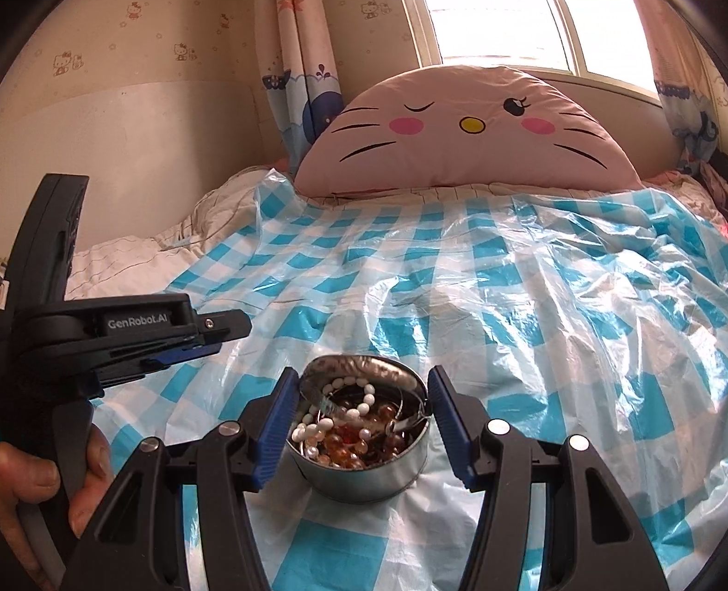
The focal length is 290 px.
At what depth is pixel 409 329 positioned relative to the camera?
286mm

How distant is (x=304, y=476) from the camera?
16.1cm

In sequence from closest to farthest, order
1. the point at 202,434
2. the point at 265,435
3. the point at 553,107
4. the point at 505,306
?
1. the point at 265,435
2. the point at 202,434
3. the point at 505,306
4. the point at 553,107

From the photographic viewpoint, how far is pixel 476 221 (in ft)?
1.734

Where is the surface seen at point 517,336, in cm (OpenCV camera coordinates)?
(13.5, 3.6, 22.3)

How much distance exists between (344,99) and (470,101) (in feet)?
1.696

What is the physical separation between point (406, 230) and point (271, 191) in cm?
37.4

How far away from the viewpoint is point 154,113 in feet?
1.988

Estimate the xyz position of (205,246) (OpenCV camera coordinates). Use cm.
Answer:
(-38.6, -12.2, 61.1)

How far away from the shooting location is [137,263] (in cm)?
42.9

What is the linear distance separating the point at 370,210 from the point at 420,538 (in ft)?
2.412

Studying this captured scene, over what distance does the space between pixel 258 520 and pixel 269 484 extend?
0.029m

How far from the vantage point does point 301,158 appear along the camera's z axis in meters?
0.879

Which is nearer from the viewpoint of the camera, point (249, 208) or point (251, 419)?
point (251, 419)

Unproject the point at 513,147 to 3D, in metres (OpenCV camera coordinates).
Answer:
(0.407, -0.410, 0.627)

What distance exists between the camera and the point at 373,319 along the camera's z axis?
0.306 meters

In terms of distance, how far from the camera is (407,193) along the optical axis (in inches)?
31.60

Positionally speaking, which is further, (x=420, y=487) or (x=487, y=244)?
(x=487, y=244)

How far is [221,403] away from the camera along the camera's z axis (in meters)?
0.225

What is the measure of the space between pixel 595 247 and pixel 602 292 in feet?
0.657

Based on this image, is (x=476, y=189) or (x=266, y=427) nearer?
(x=266, y=427)

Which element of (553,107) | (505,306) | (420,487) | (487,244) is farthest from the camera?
(553,107)

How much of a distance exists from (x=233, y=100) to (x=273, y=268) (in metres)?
1.009
